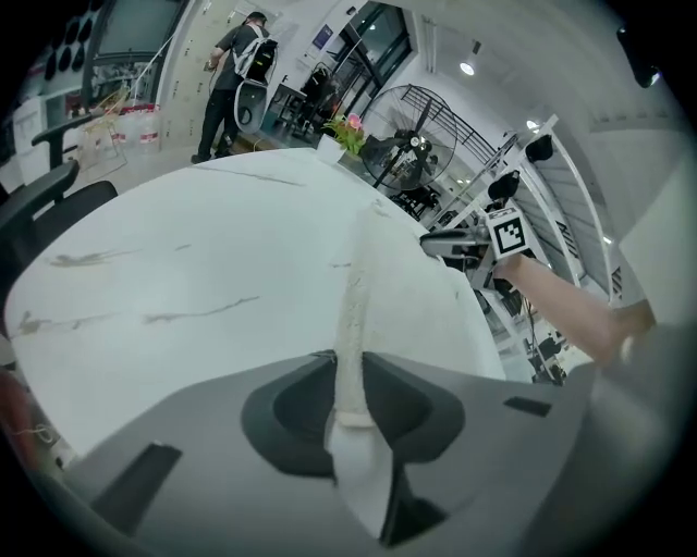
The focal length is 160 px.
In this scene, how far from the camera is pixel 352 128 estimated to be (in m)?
0.349

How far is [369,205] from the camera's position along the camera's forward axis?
0.378m

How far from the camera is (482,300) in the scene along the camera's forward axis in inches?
82.85

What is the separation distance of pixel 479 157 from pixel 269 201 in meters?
7.363

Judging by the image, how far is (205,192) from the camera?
132 mm

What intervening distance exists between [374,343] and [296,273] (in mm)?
91

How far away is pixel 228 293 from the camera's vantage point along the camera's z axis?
9.8cm

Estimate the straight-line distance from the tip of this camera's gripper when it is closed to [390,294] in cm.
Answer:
9.2

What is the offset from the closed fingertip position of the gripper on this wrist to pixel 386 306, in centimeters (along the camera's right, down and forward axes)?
(3.2, -2.0, 5.7)

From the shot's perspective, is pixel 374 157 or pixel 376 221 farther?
pixel 374 157

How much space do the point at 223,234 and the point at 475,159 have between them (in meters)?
7.334

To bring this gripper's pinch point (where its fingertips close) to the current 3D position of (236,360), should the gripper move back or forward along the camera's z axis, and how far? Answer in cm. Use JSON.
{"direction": "back", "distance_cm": 3.2}

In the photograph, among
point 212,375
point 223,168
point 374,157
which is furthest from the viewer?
point 374,157

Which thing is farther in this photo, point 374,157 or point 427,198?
point 427,198

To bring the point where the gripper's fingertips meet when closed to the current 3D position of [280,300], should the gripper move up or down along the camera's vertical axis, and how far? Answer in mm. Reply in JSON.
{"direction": "up", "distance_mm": 34}

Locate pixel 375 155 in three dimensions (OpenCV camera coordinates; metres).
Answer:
(0.198, -0.878, 1.041)

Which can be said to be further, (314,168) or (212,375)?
(314,168)

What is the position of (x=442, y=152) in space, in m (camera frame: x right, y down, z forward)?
(0.731, -0.945, 0.995)

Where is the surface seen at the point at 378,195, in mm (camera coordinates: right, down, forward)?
(99, -259, 500)

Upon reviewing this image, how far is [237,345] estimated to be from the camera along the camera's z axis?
8.4cm

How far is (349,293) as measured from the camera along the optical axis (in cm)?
16.1

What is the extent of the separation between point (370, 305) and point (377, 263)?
7.4 centimetres

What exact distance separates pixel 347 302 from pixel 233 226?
5.06 inches

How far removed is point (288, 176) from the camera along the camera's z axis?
0.246 meters

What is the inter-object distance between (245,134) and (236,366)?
2818 millimetres

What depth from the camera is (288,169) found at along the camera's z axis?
26.7 centimetres

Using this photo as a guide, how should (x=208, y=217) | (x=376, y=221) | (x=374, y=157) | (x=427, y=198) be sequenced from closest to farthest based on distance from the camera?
(x=208, y=217), (x=376, y=221), (x=374, y=157), (x=427, y=198)
